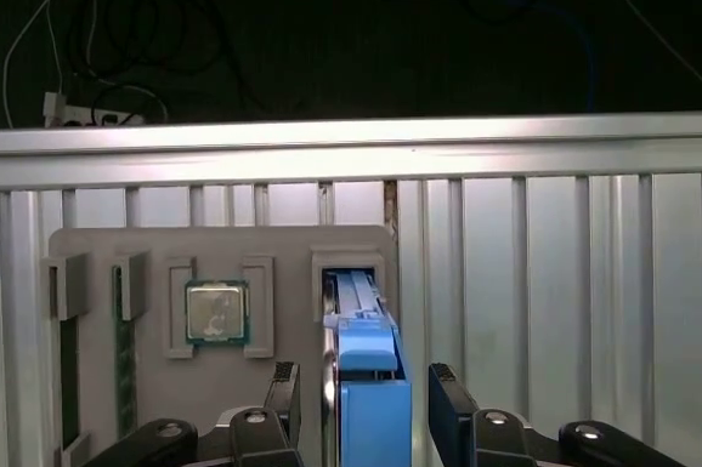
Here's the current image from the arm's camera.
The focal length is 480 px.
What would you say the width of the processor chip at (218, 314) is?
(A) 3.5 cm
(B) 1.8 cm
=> (A)
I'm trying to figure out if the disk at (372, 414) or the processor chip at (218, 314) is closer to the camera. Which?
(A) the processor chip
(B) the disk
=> (B)
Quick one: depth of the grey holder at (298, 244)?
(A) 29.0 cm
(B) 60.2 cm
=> (A)
